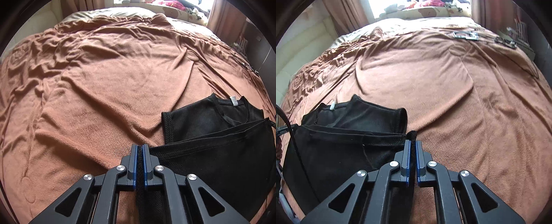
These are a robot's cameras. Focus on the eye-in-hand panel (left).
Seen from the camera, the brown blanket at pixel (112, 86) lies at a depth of 18.6 cm.
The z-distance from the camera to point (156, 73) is 21.5 cm.
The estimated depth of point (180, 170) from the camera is 10.7 cm.
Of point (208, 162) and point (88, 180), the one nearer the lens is point (88, 180).
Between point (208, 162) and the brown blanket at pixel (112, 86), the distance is 20.0 cm.
